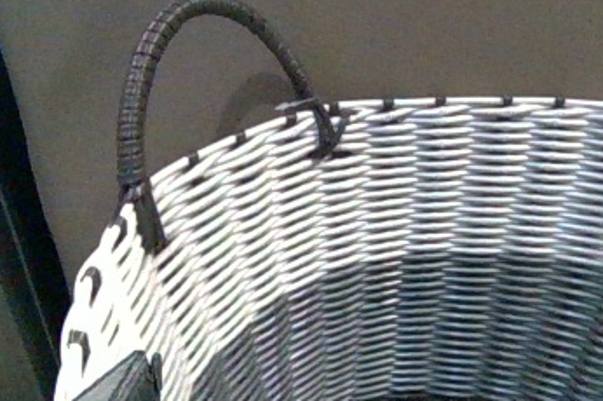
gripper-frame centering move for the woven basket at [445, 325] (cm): 3.7 to the right, 20.5 down
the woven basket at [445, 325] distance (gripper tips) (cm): 33.0
